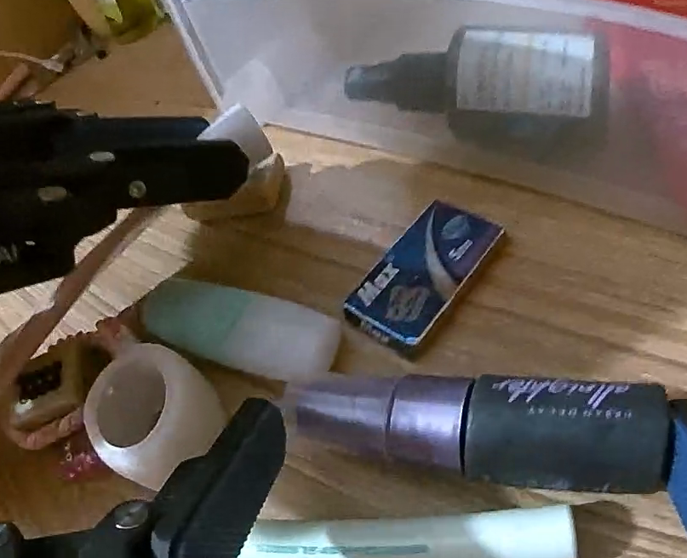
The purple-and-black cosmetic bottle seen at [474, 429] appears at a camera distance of 4 inches.
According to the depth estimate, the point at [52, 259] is 5 inches from the camera.
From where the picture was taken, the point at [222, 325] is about 6 inches away.
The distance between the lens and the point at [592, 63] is 4 inches.
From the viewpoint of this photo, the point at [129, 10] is 14 inches away.
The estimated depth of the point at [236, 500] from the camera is 4 inches.
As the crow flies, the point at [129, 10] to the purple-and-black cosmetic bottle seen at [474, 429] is 16 inches.
